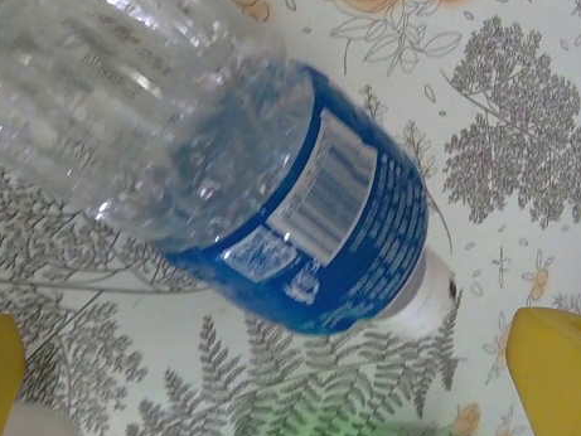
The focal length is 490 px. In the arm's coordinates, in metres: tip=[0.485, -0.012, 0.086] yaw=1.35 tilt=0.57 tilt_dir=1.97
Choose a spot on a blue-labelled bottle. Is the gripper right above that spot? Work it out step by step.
Blue-labelled bottle: at (27, 22)
Spot straight below the gripper: (230, 302)
Error right in the image ≈ -0.034 m
Error up in the image ≈ 0.065 m
Image right, in the arm's axes = (cos(yaw), sin(yaw)) = (cos(1.35), sin(1.35)) = (0.219, 0.976)
Image up, in the arm's axes = (-sin(yaw), cos(yaw)) = (-0.976, 0.219)
Move = error right × image right + error up × image up = -0.034 × (0.219, 0.976) + 0.065 × (-0.976, 0.219) = (-0.071, -0.019) m
Target = tip + move = (0.485, -0.012) + (-0.071, -0.019) = (0.414, -0.031) m
Distance to move = √((-0.071)² + (-0.019)²) = 0.073 m
Lined up (within 0.02 m)? 0.073 ≥ 0.02, so no
